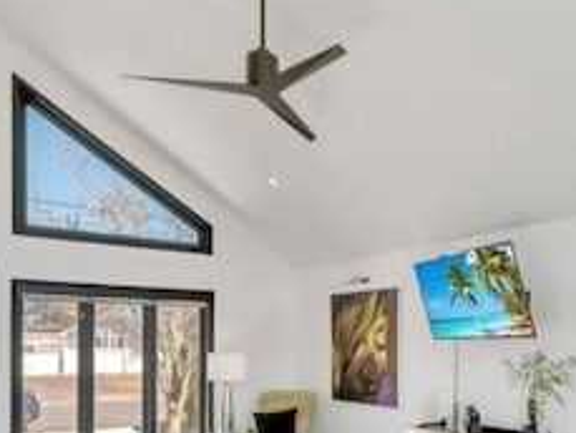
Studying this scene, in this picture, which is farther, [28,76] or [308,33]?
[28,76]

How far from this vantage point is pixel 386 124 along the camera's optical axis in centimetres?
426

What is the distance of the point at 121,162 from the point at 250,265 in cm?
161

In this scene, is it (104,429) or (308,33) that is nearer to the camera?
(308,33)

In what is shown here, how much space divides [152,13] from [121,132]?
7.76 ft

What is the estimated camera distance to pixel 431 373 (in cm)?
521

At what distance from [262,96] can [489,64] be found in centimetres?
123

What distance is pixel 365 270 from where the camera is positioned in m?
6.21

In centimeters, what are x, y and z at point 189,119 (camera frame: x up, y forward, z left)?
(72, 559, 71)

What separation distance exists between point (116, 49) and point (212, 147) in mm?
1014

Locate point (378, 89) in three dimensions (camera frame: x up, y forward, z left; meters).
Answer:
(0.76, 3.99, -0.62)

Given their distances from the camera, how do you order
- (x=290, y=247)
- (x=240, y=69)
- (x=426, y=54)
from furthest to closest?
(x=290, y=247)
(x=240, y=69)
(x=426, y=54)

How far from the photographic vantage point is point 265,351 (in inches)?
278

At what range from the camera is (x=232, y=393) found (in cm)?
677

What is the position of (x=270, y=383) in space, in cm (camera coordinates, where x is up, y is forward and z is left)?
(-198, 703, 16)

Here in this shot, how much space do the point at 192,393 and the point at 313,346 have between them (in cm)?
140

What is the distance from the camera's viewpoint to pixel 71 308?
20.8 ft

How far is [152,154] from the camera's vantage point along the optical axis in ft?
22.3

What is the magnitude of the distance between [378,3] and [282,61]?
939mm

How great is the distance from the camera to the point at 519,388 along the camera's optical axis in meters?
4.31

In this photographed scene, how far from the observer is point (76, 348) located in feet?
20.6

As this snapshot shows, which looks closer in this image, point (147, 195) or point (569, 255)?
point (569, 255)

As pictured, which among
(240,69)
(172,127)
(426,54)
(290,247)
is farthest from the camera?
(290,247)
